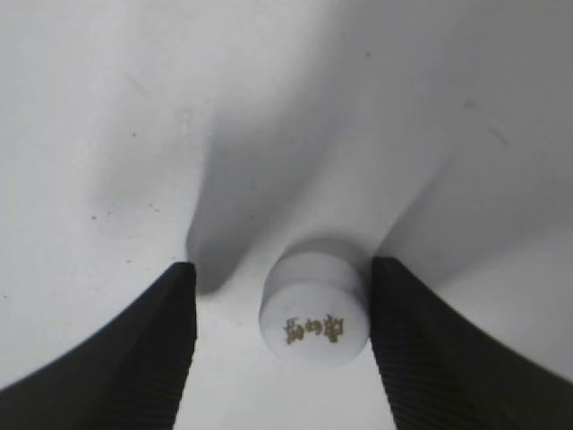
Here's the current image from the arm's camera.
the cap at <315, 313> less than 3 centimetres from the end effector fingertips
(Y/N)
Y.

